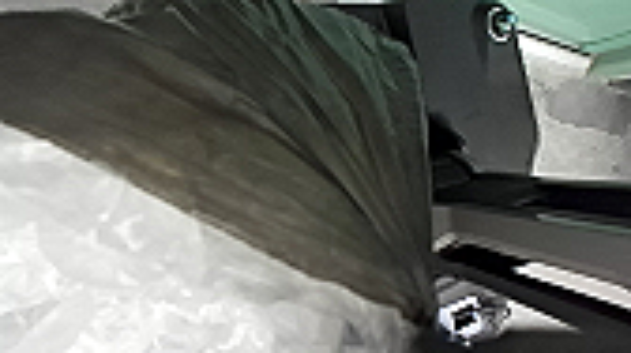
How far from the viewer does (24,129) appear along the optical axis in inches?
5.01

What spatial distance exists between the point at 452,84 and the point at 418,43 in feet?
0.27

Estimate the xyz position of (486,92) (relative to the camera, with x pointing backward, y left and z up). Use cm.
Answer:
(-54.2, -27.2, 13.5)

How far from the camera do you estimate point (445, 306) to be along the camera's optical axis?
1.591 ft

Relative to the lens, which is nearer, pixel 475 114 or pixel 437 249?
pixel 437 249

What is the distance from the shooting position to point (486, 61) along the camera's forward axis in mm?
544

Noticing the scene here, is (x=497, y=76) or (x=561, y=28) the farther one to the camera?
(x=561, y=28)

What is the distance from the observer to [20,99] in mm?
130

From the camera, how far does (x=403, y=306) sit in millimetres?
137

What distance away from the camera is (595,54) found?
127.7cm

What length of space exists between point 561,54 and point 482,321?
1283 millimetres

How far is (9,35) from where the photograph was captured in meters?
0.14

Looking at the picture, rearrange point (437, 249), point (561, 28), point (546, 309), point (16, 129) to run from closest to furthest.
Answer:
point (16, 129), point (546, 309), point (437, 249), point (561, 28)

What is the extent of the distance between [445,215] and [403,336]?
0.18m

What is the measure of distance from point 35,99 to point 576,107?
160.6 cm

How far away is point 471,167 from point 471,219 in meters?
0.21

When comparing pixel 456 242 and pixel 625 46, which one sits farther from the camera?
pixel 625 46

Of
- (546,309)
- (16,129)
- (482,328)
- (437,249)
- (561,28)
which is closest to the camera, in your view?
(16,129)

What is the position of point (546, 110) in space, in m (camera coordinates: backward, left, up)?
(-1.322, -0.896, 0.255)

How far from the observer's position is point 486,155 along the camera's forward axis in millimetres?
538

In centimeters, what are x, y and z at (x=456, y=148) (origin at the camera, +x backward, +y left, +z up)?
(-51.5, -21.3, 4.3)

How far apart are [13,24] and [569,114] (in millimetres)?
1597

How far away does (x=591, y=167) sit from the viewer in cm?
124.7
